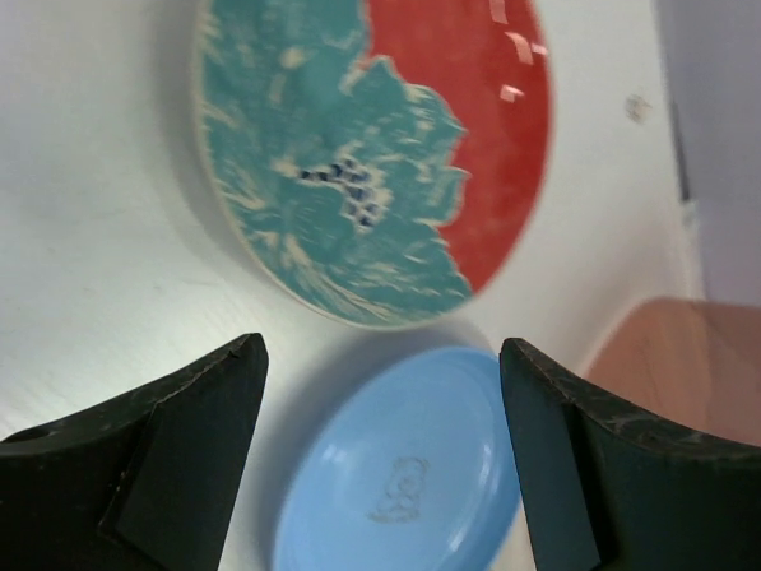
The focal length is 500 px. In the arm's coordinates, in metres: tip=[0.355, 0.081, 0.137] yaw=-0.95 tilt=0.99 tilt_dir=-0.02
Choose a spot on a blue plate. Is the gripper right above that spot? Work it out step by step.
Blue plate: at (400, 478)
Spot straight below the gripper: (224, 300)
Offset right in the image ≈ 0.109 m
Offset up in the image ≈ -0.127 m
Image right, in the arm's axes = (cos(yaw), sin(yaw)) = (cos(-0.95), sin(-0.95)) = (0.582, -0.813)
Image up, in the arm's axes = (-sin(yaw), cos(yaw)) = (0.813, 0.582)
Move = offset right × image right + offset up × image up = 0.109 × (0.582, -0.813) + (-0.127) × (0.813, 0.582) = (-0.040, -0.163) m
New position = tip + move = (0.355, 0.081) + (-0.040, -0.163) = (0.315, -0.082) m
Length of the move = √((-0.040)² + (-0.163)²) = 0.168 m
Lined up (within 0.02 m)? 0.168 ≥ 0.02, so no
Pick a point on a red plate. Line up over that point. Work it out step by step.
Red plate: at (370, 147)
Spot straight below the gripper: (224, 300)
Offset right in the image ≈ 0.077 m
Offset up in the image ≈ 0.074 m
Image right, in the arm's axes = (cos(yaw), sin(yaw)) = (cos(-0.95), sin(-0.95)) = (0.582, -0.813)
Image up, in the arm's axes = (-sin(yaw), cos(yaw)) = (0.813, 0.582)
Move = offset right × image right + offset up × image up = 0.077 × (0.582, -0.813) + 0.074 × (0.813, 0.582) = (0.105, -0.020) m
New position = tip + move = (0.355, 0.081) + (0.105, -0.020) = (0.460, 0.061) m
Length of the move = √(0.105² + (-0.020)²) = 0.107 m
Lined up before moving (within 0.02 m)? 0.107 ≥ 0.02, so no
